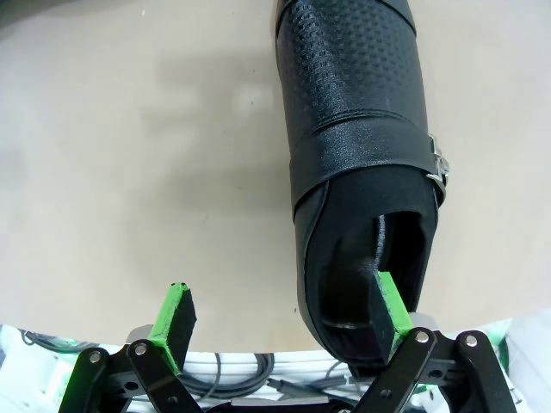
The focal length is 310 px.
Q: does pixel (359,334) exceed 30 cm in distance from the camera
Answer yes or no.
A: No.
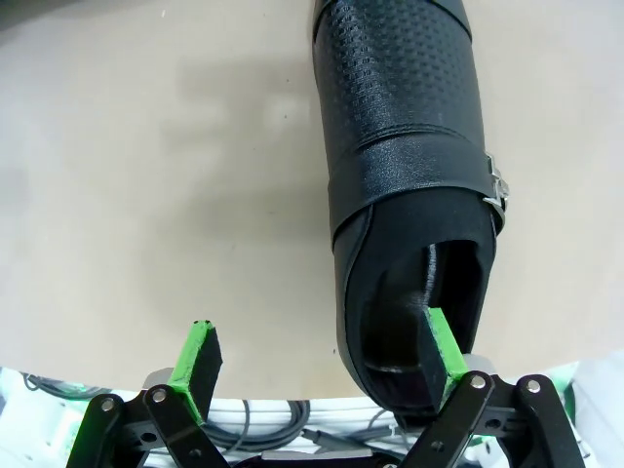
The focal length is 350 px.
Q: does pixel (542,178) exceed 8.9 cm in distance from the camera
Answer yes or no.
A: Yes.
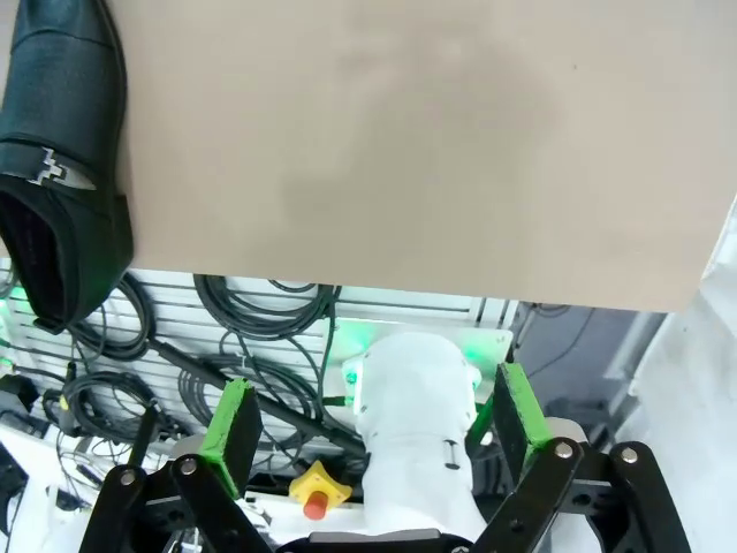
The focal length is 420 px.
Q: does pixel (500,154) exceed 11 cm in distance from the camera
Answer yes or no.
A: Yes.
